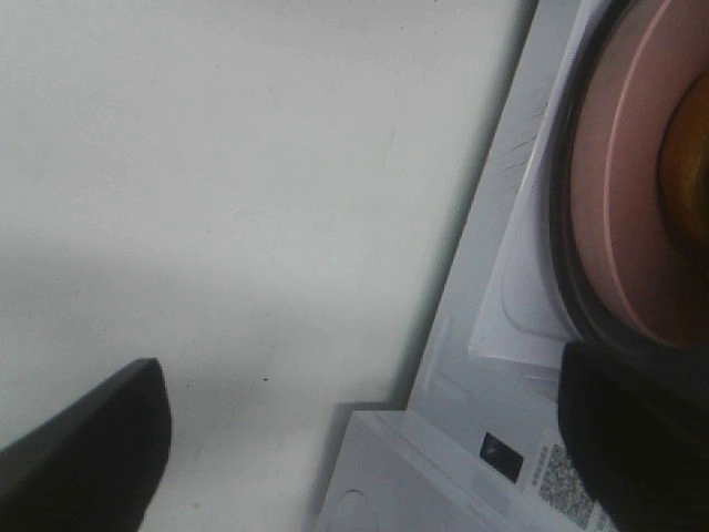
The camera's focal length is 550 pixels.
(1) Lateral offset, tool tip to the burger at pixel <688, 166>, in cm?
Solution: right by 17.7 centimeters
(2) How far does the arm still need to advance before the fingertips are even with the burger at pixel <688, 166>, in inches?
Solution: 7.2 inches
